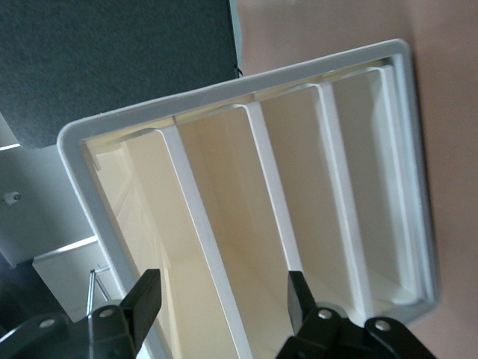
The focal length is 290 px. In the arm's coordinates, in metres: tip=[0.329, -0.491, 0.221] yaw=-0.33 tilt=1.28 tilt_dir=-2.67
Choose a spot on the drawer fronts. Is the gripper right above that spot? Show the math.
Drawer fronts: at (299, 187)
Going straight down, the gripper lands: right of the picture
Gap right in the picture ≈ -0.094 m
Gap up in the picture ≈ -0.063 m
Picture right, in the arm's axes = (cos(yaw), sin(yaw)) = (cos(-0.33), sin(-0.33)) = (0.946, -0.324)
Picture up, in the arm's axes = (-sin(yaw), cos(yaw)) = (0.324, 0.946)
Move = gap right · picture right + gap up · picture up = -0.094 · (0.946, -0.324) + (-0.063) · (0.324, 0.946) = (-0.109, -0.029) m
New position = tip + move = (0.329, -0.491) + (-0.109, -0.029) = (0.220, -0.520) m
Length of the move = √((-0.109)² + (-0.029)²) = 0.113 m
Lined up (within 0.02 m)? 0.113 ≥ 0.02, so no
